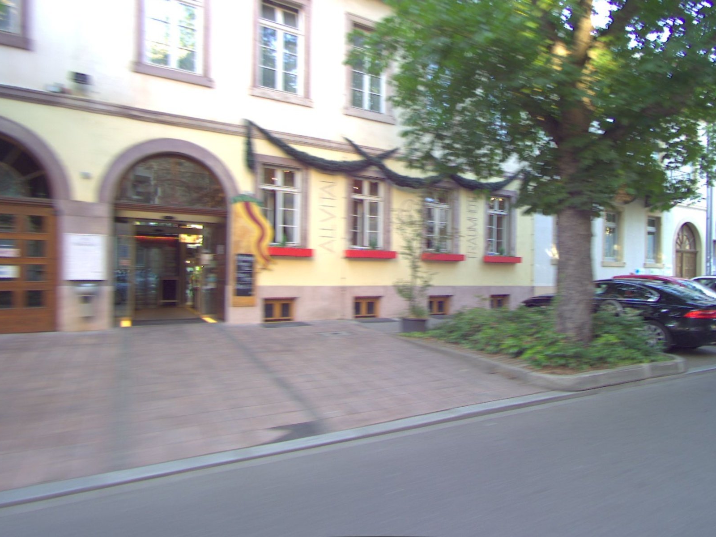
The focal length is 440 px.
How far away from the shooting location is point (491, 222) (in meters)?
14.1

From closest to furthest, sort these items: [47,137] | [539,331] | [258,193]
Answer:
[539,331] < [47,137] < [258,193]

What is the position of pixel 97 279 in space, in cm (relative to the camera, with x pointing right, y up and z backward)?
(-516, -20, -908)

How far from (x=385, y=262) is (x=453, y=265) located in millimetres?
2416

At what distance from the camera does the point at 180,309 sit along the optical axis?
13157mm

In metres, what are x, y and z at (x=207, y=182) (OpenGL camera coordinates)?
(-3.94, 2.18, -11.86)

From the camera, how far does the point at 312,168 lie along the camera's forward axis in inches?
437

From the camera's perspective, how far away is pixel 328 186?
11.3 meters

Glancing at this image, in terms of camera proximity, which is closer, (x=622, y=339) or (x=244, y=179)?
(x=622, y=339)

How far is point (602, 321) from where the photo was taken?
276 inches

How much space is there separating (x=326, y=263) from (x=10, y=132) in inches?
260

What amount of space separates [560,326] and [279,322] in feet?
20.6

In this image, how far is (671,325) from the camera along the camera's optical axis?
811cm

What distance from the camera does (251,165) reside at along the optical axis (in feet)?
33.7

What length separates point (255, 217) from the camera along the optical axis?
34.2 ft

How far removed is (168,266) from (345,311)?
337 inches

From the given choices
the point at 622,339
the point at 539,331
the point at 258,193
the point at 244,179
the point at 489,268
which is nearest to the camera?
the point at 539,331

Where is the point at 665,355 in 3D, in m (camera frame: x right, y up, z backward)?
(5.04, -1.37, -6.93)

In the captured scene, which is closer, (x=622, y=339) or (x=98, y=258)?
(x=622, y=339)

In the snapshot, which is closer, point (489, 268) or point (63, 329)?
point (63, 329)

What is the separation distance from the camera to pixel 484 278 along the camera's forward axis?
1371 centimetres

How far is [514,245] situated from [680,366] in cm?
770

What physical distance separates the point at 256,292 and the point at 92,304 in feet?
10.5
